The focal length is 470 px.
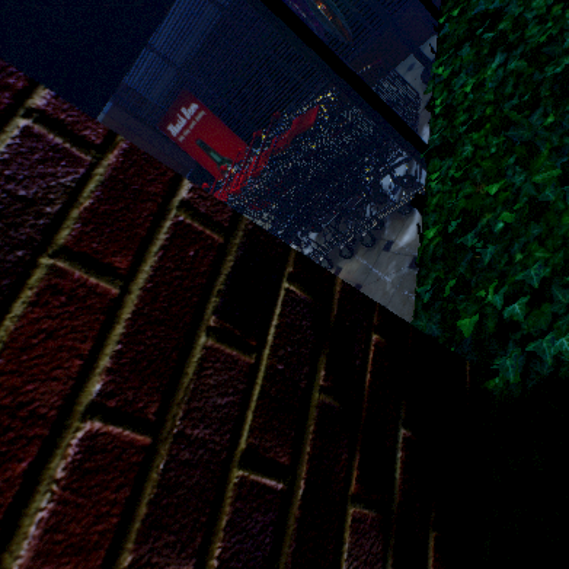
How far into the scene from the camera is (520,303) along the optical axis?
3.63ft

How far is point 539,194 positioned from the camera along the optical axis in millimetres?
1238

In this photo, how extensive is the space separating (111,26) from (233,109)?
536cm

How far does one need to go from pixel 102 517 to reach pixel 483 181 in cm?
138

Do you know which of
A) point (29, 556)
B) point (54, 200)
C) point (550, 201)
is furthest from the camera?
point (550, 201)

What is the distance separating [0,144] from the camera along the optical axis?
66 centimetres

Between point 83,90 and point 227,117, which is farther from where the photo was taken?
point 227,117

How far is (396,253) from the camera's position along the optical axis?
3.58m

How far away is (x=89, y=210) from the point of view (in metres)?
0.69

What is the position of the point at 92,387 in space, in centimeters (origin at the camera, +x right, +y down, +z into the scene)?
(-23, 13, 62)

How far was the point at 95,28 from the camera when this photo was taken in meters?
1.52

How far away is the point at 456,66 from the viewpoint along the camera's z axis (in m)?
1.96

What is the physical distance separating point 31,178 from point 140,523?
46 centimetres

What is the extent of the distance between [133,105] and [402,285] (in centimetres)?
540

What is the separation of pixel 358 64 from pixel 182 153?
308cm

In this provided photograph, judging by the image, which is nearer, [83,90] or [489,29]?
[83,90]

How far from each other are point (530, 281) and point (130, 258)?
936 mm

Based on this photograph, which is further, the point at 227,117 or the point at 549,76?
the point at 227,117

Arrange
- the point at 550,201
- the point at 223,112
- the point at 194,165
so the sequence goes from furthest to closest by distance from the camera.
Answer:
the point at 194,165 → the point at 223,112 → the point at 550,201

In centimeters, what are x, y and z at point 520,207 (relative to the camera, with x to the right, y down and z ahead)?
(67, -22, 124)

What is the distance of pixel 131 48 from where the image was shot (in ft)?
5.19

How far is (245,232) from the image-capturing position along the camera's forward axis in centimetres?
84

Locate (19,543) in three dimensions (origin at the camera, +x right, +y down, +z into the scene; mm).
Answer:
(-274, 273, 525)
